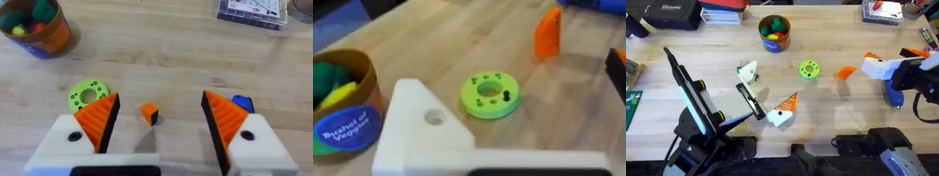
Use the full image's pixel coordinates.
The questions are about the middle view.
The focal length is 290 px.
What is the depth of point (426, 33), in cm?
64.1
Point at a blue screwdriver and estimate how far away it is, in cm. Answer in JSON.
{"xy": [605, 1], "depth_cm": 58.5}
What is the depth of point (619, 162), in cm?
32.6
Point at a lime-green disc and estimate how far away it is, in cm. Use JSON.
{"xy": [490, 95], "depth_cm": 43.9}
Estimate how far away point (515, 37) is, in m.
0.577
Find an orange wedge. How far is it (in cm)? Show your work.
Location: (548, 32)
Edges: (546, 58), (547, 12)
Apparent size = √((547 − 546)² + (58 − 12)²) = 46 px
Actual size ≈ 8.3 cm
Distance from the camera = focal length × actual size / apparent size = 290 × 8.3 / 46 = 52.3 cm
